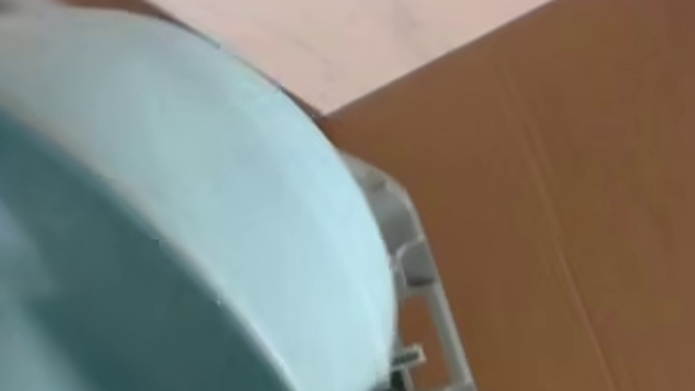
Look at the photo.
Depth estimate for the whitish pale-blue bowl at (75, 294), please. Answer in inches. 5.3
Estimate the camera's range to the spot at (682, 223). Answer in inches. 18.3
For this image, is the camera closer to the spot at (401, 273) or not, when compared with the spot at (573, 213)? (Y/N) Y
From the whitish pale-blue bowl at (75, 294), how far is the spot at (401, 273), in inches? 11.7
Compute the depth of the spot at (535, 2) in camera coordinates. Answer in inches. 21.9
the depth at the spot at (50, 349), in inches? 5.4
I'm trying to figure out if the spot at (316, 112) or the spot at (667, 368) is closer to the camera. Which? spot at (667, 368)
